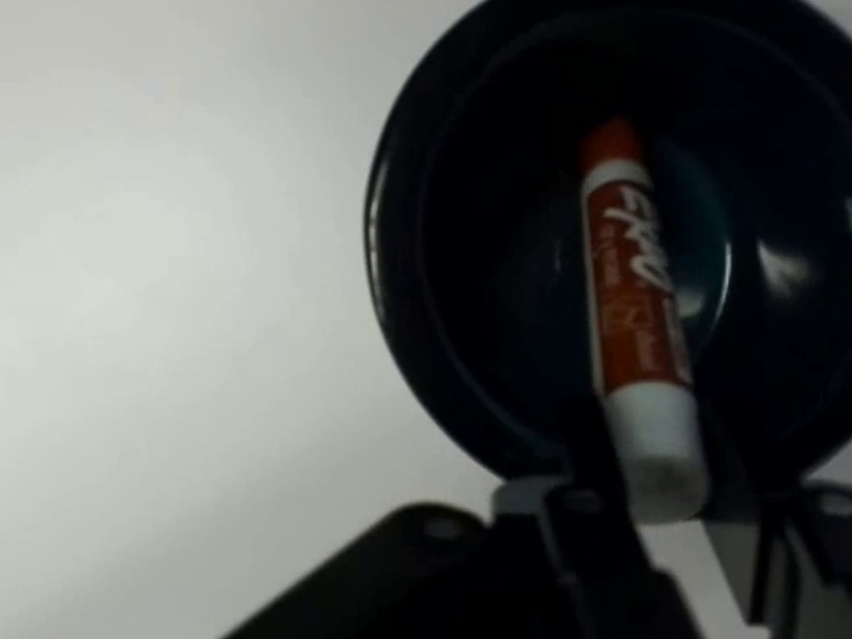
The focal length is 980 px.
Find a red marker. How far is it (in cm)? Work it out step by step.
Position in the image: (627, 273)
Edges: (590, 330), (678, 314)
Span in the image = √((678 - 590)² + (330 - 314)²) = 89 px
Physical span ≈ 1.5 cm
Depth = focal length × physical span / span in the image = 980 × 1.5 / 89 = 16.5 cm
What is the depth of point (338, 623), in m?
0.102
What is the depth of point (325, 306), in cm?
26.2
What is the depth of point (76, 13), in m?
0.256
